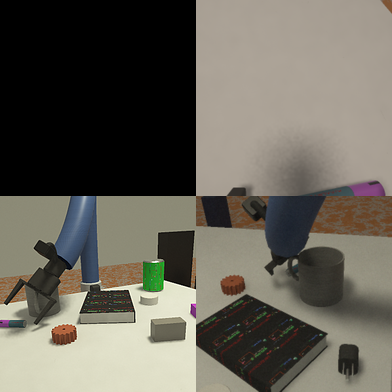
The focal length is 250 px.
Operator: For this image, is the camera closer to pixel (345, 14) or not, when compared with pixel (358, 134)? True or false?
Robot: False.
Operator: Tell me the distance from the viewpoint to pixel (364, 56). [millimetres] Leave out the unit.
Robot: 263
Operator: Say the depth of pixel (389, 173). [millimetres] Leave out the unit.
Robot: 208
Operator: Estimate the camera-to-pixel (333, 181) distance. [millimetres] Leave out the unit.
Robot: 187
